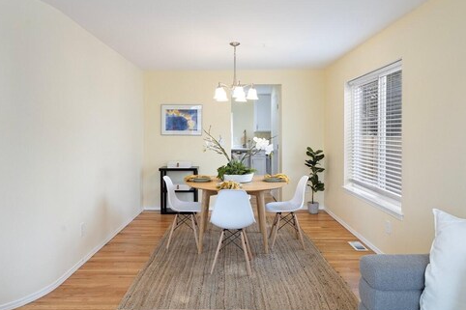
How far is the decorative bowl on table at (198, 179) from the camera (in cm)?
350.6
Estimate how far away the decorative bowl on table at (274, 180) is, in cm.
349.6
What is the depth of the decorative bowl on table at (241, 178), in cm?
336.7
